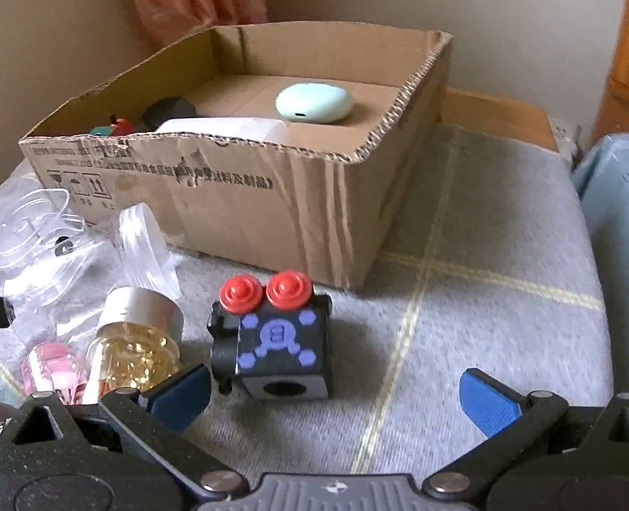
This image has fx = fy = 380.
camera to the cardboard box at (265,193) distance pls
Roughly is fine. It's roughly 16 centimetres from the lens.
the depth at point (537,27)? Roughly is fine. Estimated at 59 centimetres.
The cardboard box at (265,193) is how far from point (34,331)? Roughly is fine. That's roughly 17 centimetres.
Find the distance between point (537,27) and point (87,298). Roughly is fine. Roughly 85 centimetres.
